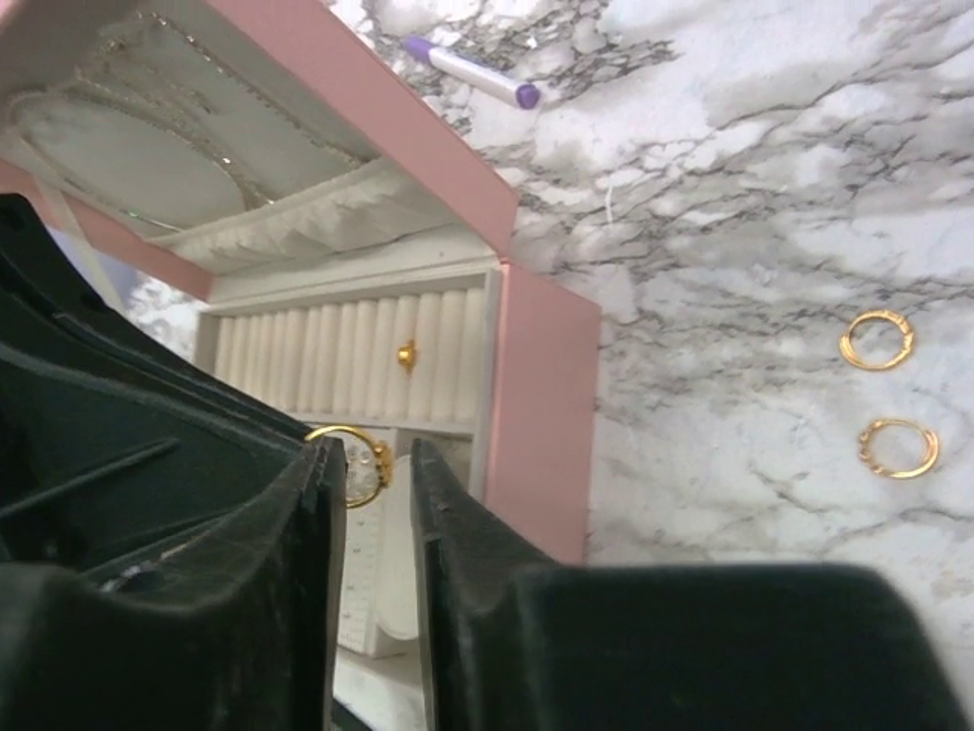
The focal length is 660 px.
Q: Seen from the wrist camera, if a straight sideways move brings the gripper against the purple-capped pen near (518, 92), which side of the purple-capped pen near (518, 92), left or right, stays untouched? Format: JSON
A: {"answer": "right"}
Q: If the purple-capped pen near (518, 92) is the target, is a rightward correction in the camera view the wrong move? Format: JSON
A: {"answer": "no"}
